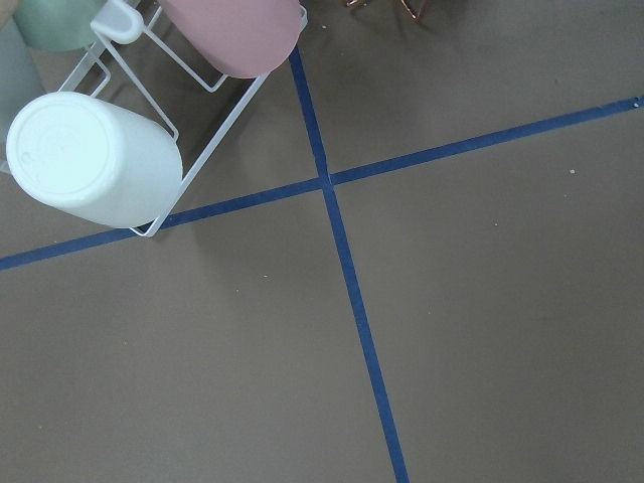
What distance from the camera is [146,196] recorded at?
0.888 ft

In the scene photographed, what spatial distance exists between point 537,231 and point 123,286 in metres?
0.34

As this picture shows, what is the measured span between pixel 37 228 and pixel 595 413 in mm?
482

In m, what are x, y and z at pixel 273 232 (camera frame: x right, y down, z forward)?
(-0.041, -0.009, 0.387)

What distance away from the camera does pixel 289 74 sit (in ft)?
1.29

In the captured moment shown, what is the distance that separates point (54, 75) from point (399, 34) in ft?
0.96

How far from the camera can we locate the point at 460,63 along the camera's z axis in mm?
390

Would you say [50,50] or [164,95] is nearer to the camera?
[50,50]

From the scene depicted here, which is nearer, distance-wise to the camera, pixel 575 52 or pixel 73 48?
pixel 73 48

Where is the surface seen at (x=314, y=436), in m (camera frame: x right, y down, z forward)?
(-0.007, 0.156, 0.380)

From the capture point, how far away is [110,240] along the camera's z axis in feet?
1.27

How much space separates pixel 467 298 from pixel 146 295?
0.865 ft

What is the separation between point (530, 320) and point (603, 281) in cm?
6.8

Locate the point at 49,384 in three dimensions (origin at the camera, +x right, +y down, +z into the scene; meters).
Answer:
(-0.225, 0.116, 0.385)

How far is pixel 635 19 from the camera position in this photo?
389 millimetres

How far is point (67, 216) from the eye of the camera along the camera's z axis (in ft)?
1.28

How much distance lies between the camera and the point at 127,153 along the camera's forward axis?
0.785 feet

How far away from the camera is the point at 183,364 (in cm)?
38.4

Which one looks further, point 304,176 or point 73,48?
point 304,176

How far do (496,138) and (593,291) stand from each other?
14.8 centimetres

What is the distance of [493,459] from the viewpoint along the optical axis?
37.7 centimetres
